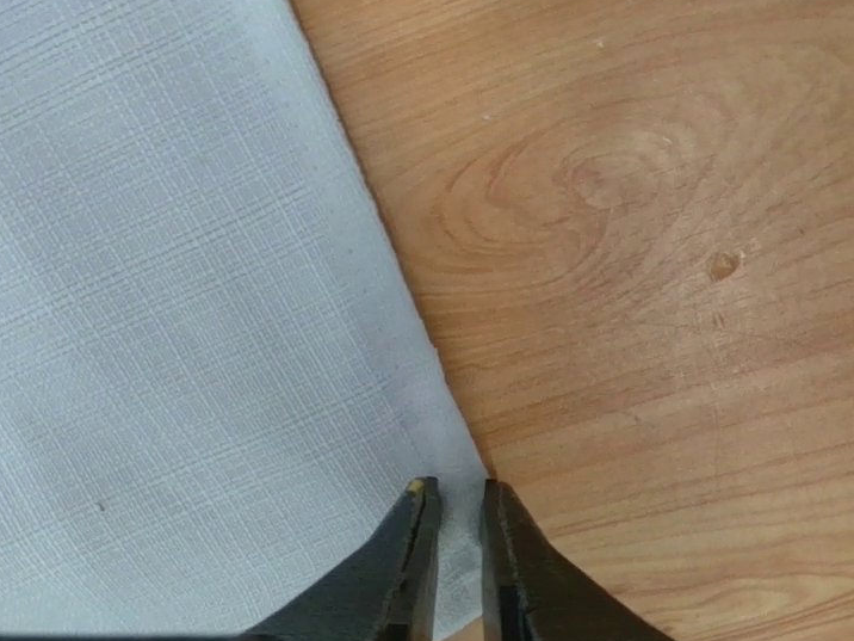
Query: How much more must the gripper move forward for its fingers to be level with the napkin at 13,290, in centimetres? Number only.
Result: 2.3
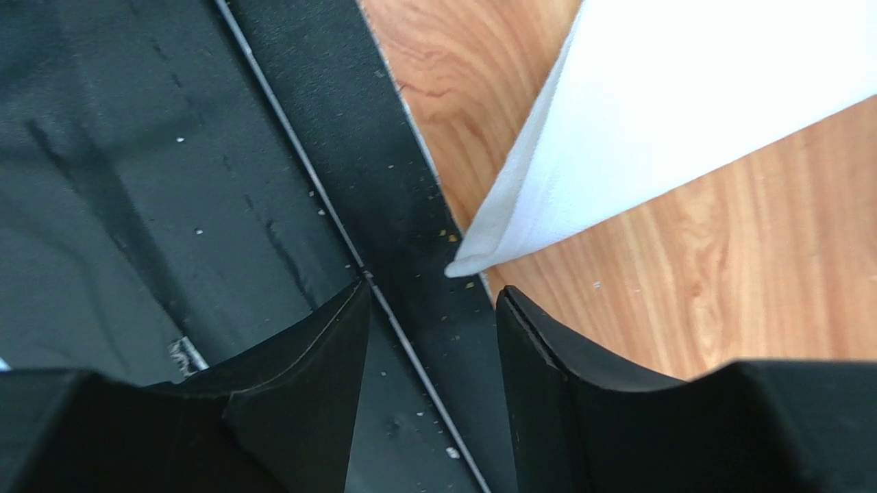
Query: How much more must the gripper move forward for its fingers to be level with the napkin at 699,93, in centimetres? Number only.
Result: 5.1
